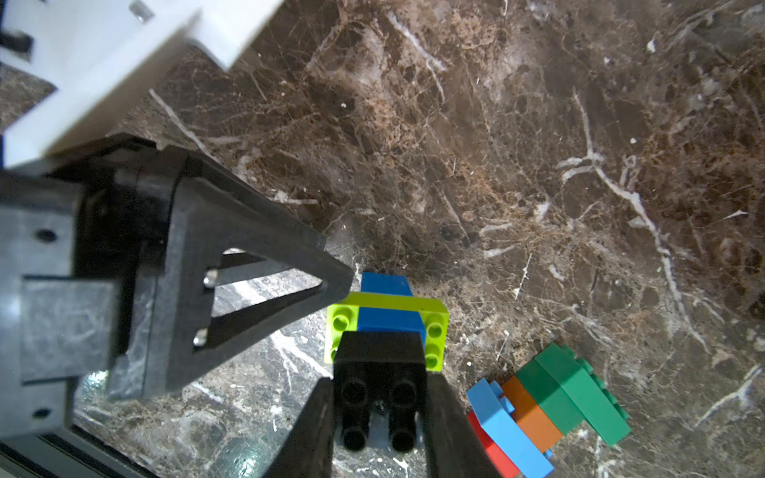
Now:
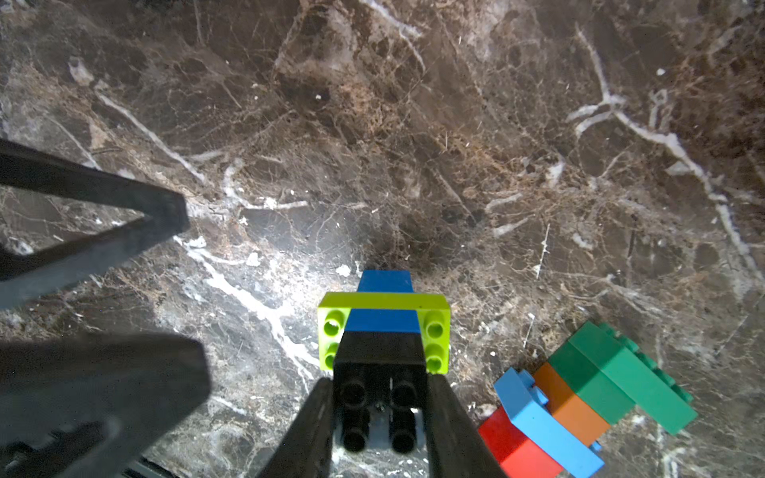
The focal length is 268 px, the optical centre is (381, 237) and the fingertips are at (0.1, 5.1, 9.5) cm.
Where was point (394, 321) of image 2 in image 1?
[399, 321]
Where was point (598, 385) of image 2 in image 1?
[557, 399]
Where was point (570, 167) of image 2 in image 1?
[554, 207]
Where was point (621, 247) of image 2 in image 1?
[587, 281]
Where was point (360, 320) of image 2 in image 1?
[368, 318]
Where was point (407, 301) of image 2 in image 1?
[411, 303]
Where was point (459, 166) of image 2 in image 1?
[462, 191]
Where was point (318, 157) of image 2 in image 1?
[335, 160]
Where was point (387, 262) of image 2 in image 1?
[386, 268]
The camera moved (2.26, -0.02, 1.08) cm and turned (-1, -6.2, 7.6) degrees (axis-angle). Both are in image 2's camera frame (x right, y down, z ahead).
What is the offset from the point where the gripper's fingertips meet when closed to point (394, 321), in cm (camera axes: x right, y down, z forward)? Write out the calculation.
Same point in image 1: (399, 321)
Lens distortion: small
Corrected for the turn = (399, 321) rotated by (1, 6.2, -7.6) degrees = (439, 312)
Shift in x = 439 - 394 = 45 px
Pixels from centre = 439 - 381 = 58 px
Depth = (focal length · move right - pixels from centre · move ahead) / shift = (268 · 2.26 - 58 · 1.08) / 45 = (605.68 - 62.64) / 45 = 543.04 / 45 = 12.1 cm
Right of the camera ≈ 0.6 cm
Down from the camera ≈ 3.5 cm
From the fingertips = (right, down, depth) - fingertips = (0.6, 3.5, 12.1) - (0.1, 5.1, 9.5) = (0.5, -1.6, 2.6) cm
Would the fingertips close on that exact spot? no
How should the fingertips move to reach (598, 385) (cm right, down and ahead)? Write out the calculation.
Same point in image 1: (557, 399)
Lens distortion: small, but non-square pixels can throw off triangulation
Estimated depth ≈ 15.9 cm
Right of the camera ≈ 12.9 cm
Down from the camera ≈ 8.2 cm
From the fingertips = (right, down, depth) - fingertips = (12.9, 8.2, 15.9) - (0.1, 5.1, 9.5) = (12.8, 3.1, 6.4) cm
Would the fingertips close on that exact spot? no
